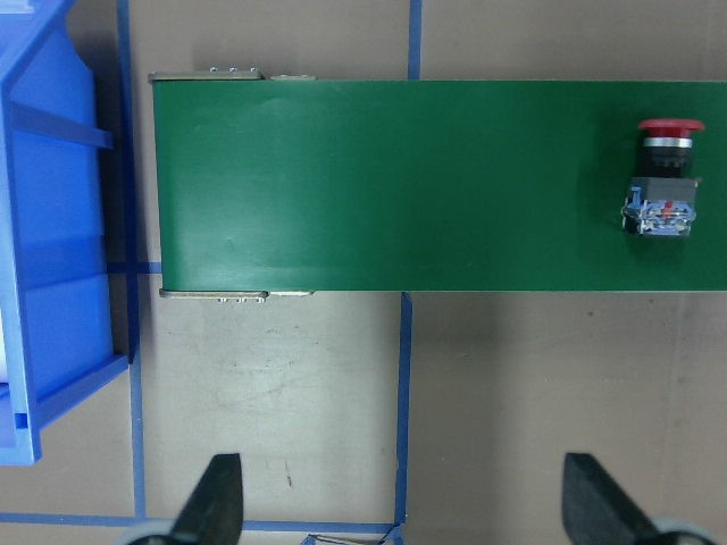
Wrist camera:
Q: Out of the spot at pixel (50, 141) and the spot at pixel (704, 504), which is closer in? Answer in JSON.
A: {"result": "spot at pixel (50, 141)"}
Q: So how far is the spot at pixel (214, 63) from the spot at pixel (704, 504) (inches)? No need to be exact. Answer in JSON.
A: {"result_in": 23}
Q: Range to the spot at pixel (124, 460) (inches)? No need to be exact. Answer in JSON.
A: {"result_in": 18}
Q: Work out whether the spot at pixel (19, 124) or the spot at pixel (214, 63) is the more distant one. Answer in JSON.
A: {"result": "spot at pixel (214, 63)"}
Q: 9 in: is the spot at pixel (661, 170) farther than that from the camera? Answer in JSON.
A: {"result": true}
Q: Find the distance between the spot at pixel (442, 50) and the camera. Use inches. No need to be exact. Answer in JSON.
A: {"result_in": 17}
